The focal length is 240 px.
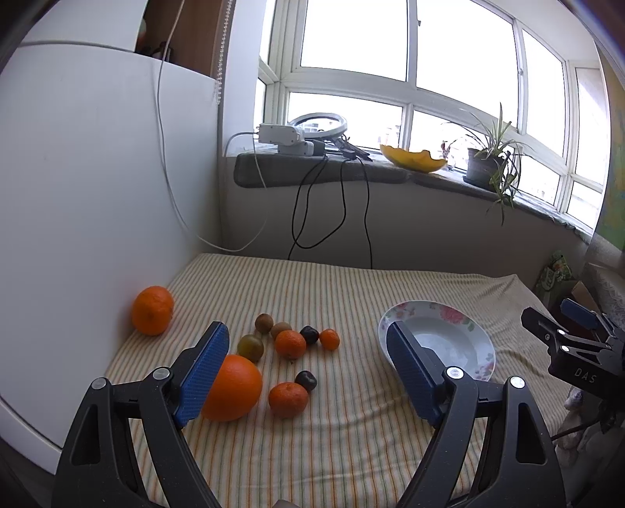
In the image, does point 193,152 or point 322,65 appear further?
point 322,65

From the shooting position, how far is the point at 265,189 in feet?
1.825

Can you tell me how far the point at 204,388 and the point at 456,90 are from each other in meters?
1.658

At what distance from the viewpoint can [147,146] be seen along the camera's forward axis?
0.889 feet

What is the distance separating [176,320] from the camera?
0.313m

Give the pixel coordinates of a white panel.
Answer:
[78,195]

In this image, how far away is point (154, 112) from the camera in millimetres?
262

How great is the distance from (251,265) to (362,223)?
0.288 metres

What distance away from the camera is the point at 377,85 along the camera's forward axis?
996 millimetres

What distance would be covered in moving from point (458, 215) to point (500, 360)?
42.0 centimetres

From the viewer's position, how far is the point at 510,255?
599 mm

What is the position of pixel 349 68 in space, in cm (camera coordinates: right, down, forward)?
(22.0, -102.2, 97.2)

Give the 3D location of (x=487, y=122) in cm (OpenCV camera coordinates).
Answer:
(113.0, -86.3, 101.5)

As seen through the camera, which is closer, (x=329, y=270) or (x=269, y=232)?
(x=329, y=270)

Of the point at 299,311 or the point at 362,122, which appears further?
the point at 362,122

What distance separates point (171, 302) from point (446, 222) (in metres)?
0.645

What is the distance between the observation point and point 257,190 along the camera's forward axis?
0.559m

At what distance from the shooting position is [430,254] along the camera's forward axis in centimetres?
61.1
